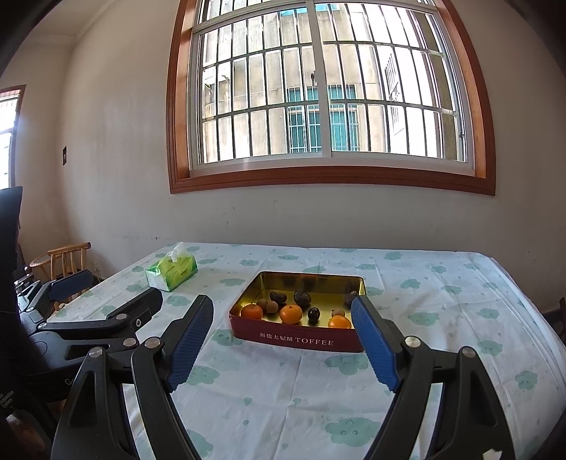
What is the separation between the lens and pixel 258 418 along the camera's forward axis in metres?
0.207

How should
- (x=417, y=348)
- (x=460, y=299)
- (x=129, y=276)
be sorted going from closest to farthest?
(x=417, y=348) → (x=460, y=299) → (x=129, y=276)

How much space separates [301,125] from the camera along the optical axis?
965mm

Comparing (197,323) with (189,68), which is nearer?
(197,323)

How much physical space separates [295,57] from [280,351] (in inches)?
49.20

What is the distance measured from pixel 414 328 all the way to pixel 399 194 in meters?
0.565

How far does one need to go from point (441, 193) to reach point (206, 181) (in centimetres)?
101.2

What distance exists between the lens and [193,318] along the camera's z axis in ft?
0.301

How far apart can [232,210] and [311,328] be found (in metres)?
0.740

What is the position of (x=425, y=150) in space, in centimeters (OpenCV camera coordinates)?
(70.4, -44.2, 82.8)

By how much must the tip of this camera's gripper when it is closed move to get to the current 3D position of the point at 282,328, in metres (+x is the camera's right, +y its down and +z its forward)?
(0.000, 0.102, 0.196)

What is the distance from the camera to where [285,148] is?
102.6cm

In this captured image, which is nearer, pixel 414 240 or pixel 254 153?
pixel 414 240

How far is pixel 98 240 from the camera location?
1.395 meters

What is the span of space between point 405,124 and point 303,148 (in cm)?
53.8

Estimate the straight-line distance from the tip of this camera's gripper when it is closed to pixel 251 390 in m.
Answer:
0.218

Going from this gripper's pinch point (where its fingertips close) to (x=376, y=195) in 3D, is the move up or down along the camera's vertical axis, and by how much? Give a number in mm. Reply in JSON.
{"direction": "up", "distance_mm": 209}

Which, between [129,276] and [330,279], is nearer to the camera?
[330,279]

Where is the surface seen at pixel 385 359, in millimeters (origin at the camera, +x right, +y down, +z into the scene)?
(44, 50, 74)

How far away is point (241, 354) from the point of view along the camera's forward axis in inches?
12.72

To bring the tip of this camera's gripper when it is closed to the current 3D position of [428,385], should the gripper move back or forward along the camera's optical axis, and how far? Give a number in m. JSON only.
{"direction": "back", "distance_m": 0.079}

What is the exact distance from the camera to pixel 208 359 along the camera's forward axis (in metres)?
0.308

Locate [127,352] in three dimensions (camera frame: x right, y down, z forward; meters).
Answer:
(-0.071, 0.052, 0.072)

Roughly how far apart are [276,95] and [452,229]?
3.447ft

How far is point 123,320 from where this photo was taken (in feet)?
0.314

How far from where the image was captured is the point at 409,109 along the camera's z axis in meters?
0.787

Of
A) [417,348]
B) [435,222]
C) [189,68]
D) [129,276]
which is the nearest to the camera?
[417,348]
